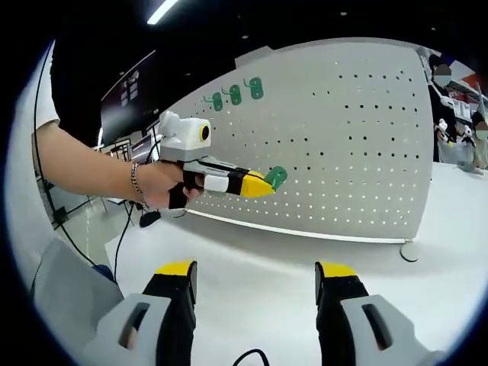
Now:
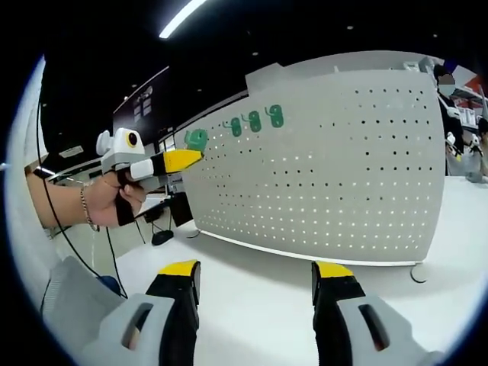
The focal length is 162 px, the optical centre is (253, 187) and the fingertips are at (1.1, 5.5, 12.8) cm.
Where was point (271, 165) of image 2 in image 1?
[251, 136]
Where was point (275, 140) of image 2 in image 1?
[255, 112]
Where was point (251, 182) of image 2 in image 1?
[233, 156]
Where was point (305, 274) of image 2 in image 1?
[298, 251]
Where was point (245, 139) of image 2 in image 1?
[226, 112]
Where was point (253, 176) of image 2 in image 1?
[235, 150]
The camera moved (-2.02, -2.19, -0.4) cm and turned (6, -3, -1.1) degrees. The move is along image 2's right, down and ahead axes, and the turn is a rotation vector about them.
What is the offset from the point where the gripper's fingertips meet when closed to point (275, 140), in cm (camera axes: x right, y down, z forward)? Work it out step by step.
In image 1: (255, 112)
Lens distortion: small
Corrected for the turn = (255, 112) rotated by (-6, 3, 1.1) degrees = (264, 132)
Parallax in x = 264 - 275 = -11 px
Pixels from centre = 264 - 253 = 11 px
Depth = (focal length * move right - pixels from centre * move ahead) / parallax = (162 * (-2.02) - 11 * (-0.4)) / (-11) = (-327.24 - (-4.4)) / (-11) = -322.84 / (-11) = 29.3 cm
Right of the camera ≈ 4.2 cm
Down from the camera ≈ -8.9 cm
Offset = (right, down, depth) - fingertips = (4.2, -8.9, 29.3) - (1.1, 5.5, 12.8) = (3.1, -14.4, 16.5) cm
Between the fingers? no
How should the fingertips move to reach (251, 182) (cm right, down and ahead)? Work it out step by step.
In image 1: (233, 156)
Lens distortion: small
Corrected for the turn = (233, 156) rotated by (-6, 3, 1.1) degrees = (242, 173)
Parallax in x = 242 - 251 = -9 px, too small to triangulate
Depth by eye ≈ 36.6 cm
Right of the camera = (x - centre x) * depth / focal length = (251 - 253) * 36.6 / 162 = -0.5 cm
Down from the camera = (y - centre y) * depth / focal length = (182 - 187) * 36.6 / 162 = -1.1 cm
Offset = (right, down, depth) - fingertips = (-0.5, -1.1, 36.6) - (1.1, 5.5, 12.8) = (-1.6, -6.6, 23.8) cm
Between the fingers? no
